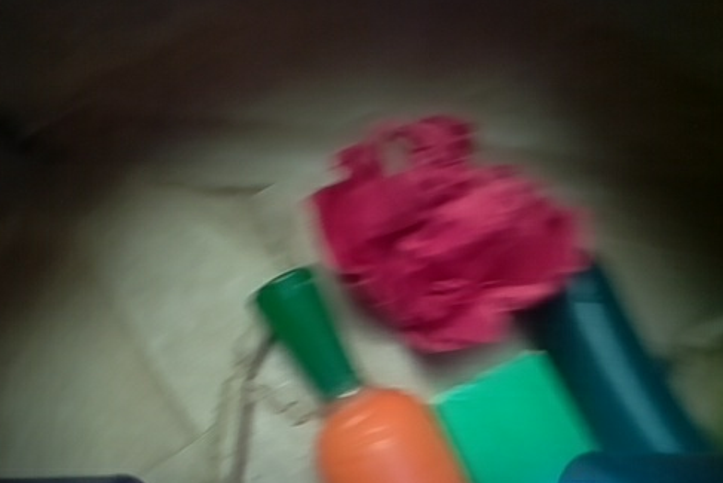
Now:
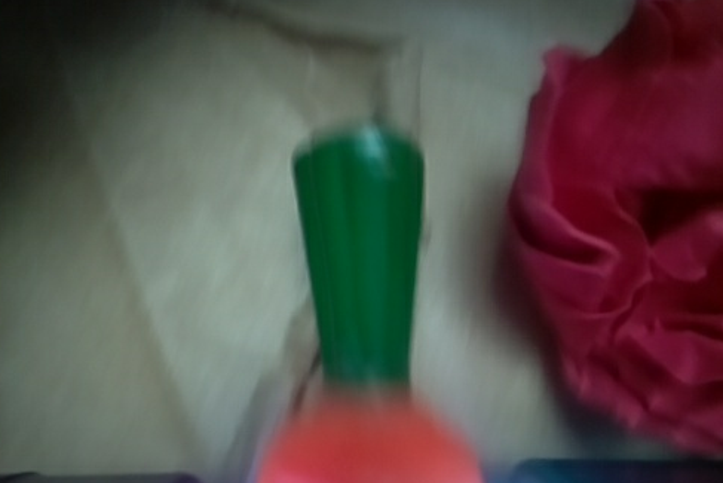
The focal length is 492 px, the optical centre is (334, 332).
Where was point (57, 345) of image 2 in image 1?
[100, 387]
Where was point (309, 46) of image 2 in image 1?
[216, 194]
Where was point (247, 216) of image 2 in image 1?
[198, 293]
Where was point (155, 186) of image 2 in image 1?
[143, 287]
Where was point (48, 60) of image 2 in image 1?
[63, 226]
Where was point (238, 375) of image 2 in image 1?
[209, 380]
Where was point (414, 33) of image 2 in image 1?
[273, 176]
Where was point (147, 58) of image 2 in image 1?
[125, 216]
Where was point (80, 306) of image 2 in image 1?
[111, 362]
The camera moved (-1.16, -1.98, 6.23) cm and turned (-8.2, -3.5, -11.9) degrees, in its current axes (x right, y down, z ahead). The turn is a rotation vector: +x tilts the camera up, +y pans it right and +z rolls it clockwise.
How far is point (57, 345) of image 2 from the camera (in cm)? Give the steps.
In image 1: (100, 387)
Lens distortion: small
Corrected for the turn = (100, 387) rotated by (8.2, 3.5, 11.9) degrees = (137, 271)
Disparity in x = 137 − 57 = 80 px
Pixels from centre = 137 − 334 = -197 px
Depth = (focal length × move right − pixels from centre × move ahead) / disparity = (492 × (-1.16) − (-197) × 6.23) / 80 = (-570.72 − (-1227.31)) / 80 = 656.59 / 80 = 8.2 cm
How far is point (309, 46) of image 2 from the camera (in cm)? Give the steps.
In image 1: (216, 194)
Lens distortion: small
Corrected for the turn = (216, 194) rotated by (8.2, 3.5, 11.9) degrees = (281, 97)
Disparity in y = 97 − 46 = 51 px
Pixels from centre = 97 − 332 = -235 px
Depth = (focal length × move down − pixels from centre × move ahead) / disparity = (492 × (-1.98) − (-235) × 6.23) / 51 = (-974.16 − (-1464.05)) / 51 = 489.89 / 51 = 9.6 cm
